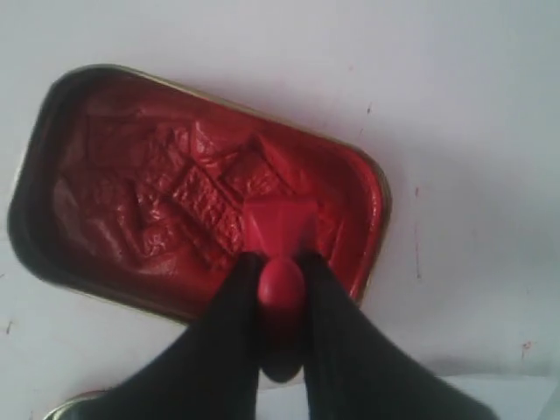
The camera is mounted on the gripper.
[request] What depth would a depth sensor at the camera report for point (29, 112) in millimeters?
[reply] 181 mm
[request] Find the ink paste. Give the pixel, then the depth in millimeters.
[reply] (158, 201), 171 mm
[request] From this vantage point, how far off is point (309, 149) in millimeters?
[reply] 171 mm
